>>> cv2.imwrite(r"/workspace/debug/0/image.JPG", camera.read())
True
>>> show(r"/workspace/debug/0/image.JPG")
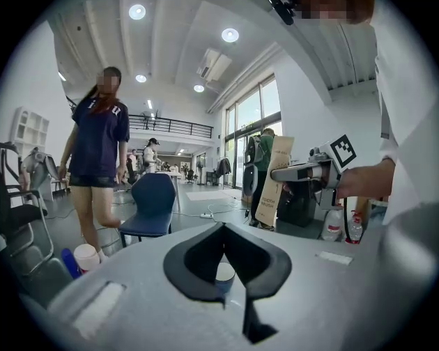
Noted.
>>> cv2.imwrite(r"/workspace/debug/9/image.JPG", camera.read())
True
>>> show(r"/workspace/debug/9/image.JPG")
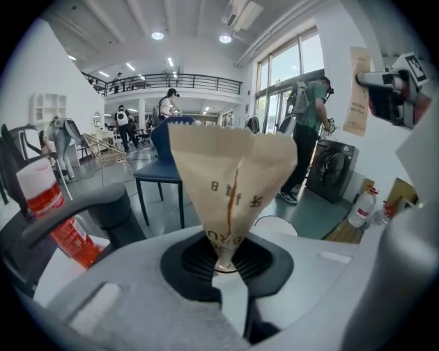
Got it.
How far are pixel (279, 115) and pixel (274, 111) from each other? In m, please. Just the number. 0.40
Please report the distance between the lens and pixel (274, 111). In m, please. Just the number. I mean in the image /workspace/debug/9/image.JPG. 3.35
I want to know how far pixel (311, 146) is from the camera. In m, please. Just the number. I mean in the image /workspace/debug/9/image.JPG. 0.85
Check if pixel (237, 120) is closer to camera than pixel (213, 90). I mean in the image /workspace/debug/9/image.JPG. no
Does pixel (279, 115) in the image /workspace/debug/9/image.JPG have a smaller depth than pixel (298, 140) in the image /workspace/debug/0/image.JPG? no
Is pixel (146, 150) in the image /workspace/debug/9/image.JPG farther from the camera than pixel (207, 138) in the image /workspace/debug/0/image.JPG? no
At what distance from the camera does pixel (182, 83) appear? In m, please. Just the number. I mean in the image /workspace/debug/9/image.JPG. 3.97
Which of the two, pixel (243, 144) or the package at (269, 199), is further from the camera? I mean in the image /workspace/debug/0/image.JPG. pixel (243, 144)
